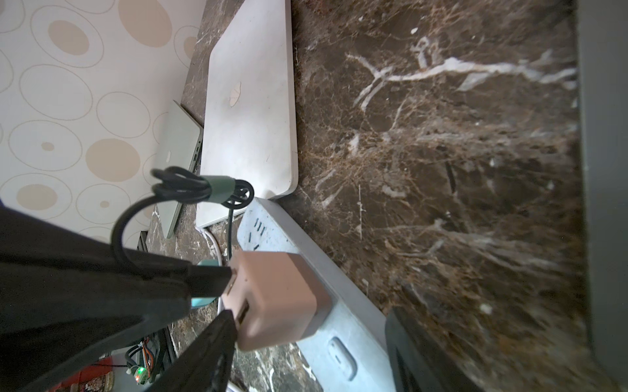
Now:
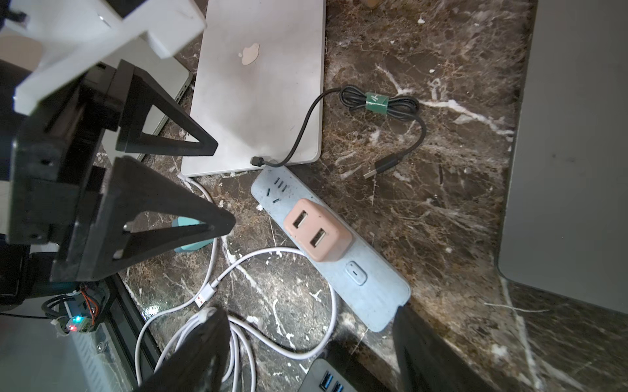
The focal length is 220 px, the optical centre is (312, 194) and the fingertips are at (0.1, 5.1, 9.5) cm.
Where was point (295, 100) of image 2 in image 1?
[268, 127]
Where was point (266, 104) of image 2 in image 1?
[246, 139]
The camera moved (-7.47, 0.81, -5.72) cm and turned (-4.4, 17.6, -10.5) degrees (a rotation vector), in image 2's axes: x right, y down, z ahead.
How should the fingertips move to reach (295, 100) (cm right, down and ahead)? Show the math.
In image 1: (268, 127)
Lens distortion: small
Corrected for the turn = (268, 127) rotated by (4.4, -17.6, 10.5) degrees = (206, 85)
Shift in x = 206 - 295 = -89 px
Pixels from centre = 206 - 312 = -106 px
Depth = (focal length × move right - pixels from centre × move ahead) / shift = (220 × (-7.47) - (-106) × (-5.72)) / (-89) = (-1643.4 - 606.32) / (-89) = -2249.72 / (-89) = 25.3 cm
Right of the camera ≈ -2.0 cm
Down from the camera ≈ -10.1 cm
Offset = (right, down, depth) - fingertips = (-2.0, -10.1, 25.3) - (0.1, 5.1, 9.5) = (-2.1, -15.2, 15.8) cm
Between the fingers? no
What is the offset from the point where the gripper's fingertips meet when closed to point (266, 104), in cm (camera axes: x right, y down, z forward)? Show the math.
In image 1: (246, 139)
Lens distortion: small
Corrected for the turn = (246, 139) rotated by (4.4, -17.6, 10.5) degrees = (175, 90)
Shift in x = 175 - 266 = -91 px
Pixels from centre = 175 - 312 = -137 px
Depth = (focal length × move right - pixels from centre × move ahead) / shift = (220 × (-7.47) - (-137) × (-5.72)) / (-91) = (-1643.4 - 783.64) / (-91) = -2427.04 / (-91) = 26.7 cm
Right of the camera ≈ -5.6 cm
Down from the camera ≈ -10.2 cm
Offset = (right, down, depth) - fingertips = (-5.6, -10.2, 26.7) - (0.1, 5.1, 9.5) = (-5.7, -15.3, 17.2) cm
Between the fingers? no
